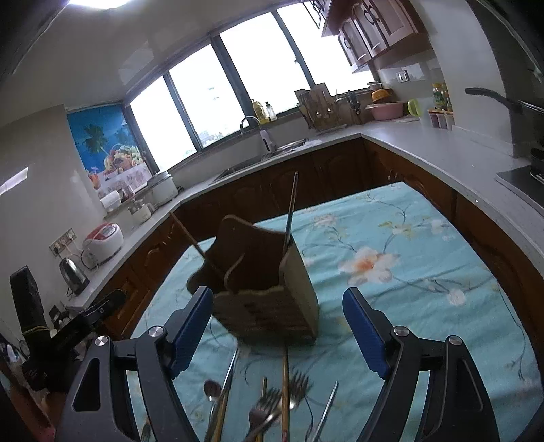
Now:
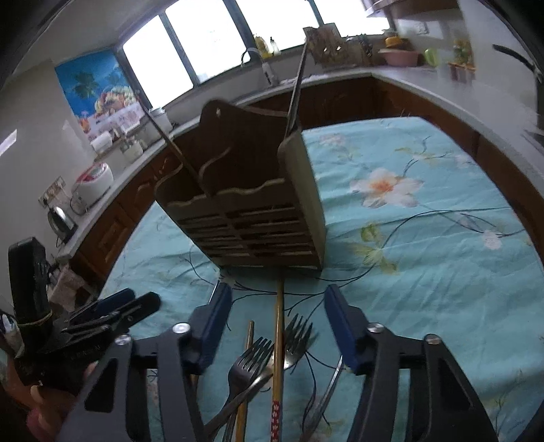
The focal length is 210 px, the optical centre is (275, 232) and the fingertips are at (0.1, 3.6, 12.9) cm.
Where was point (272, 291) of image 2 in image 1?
[279, 355]
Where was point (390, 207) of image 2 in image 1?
[370, 284]
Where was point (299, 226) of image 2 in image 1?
[296, 313]
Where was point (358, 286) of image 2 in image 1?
[342, 349]
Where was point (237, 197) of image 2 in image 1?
[252, 297]
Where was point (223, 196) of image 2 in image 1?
[242, 296]
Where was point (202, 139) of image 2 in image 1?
[221, 247]
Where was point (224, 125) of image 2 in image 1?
[237, 238]
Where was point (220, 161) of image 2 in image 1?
[236, 266]
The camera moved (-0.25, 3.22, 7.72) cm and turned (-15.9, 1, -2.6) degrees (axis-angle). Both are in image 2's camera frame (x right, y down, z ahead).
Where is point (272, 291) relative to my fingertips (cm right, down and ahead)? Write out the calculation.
In image 1: (279, 355)
Lens distortion: too large to triangulate
Depth by eye ≈ 20.6 cm
Right of the camera ≈ -0.3 cm
Down from the camera ≈ 6.0 cm
From the fingertips = (right, down, depth) - fingertips = (-0.3, 6.0, 20.6) - (0.1, 3.6, 12.9) = (-0.4, 2.4, 7.7) cm
Between the fingers? no
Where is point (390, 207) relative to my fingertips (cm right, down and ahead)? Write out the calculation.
In image 1: (370, 284)
Lens distortion: too large to triangulate
Depth by eye ≈ 22.1 cm
Right of the camera ≈ 13.7 cm
Down from the camera ≈ -3.0 cm
From the fingertips = (right, down, depth) - fingertips = (13.7, -3.0, 22.1) - (0.1, 3.6, 12.9) = (13.6, -6.6, 9.2) cm
Between the fingers? no
